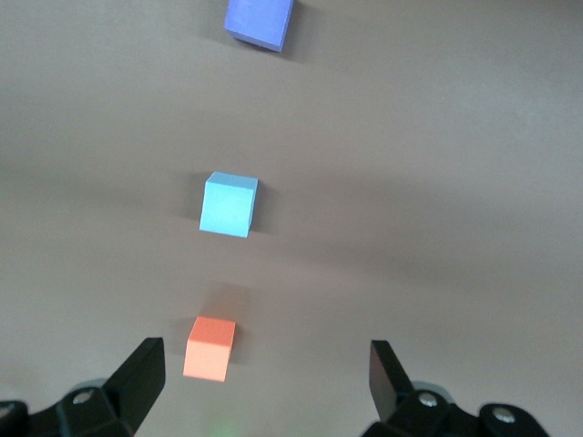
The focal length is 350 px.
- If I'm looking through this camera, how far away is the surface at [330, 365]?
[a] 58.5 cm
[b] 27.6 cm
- [a] 58.5 cm
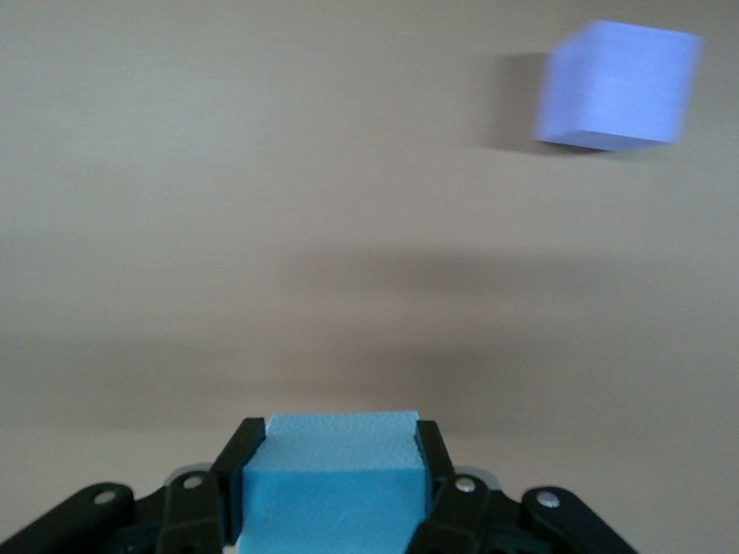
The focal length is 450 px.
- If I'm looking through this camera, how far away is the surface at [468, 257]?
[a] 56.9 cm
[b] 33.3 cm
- [b] 33.3 cm
